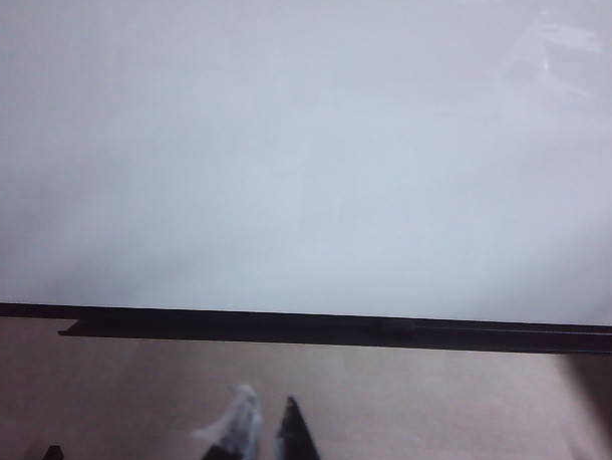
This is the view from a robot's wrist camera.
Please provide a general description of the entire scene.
A large, blank white panel resembling a whiteboard fills most of the view, with a dark ledge running along its lower edge. Below it is a plain, brownish-grey surface. The blurred tips of what appear to be gripper fingers, one dark and one with something whitish on it, are visible at the bottom.

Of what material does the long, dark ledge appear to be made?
Dark metal or plastic

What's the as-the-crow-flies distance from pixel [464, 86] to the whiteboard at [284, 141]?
5.5 inches

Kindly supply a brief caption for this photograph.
Blank whiteboard above blurred gripper tips

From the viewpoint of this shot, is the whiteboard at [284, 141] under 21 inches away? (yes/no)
yes

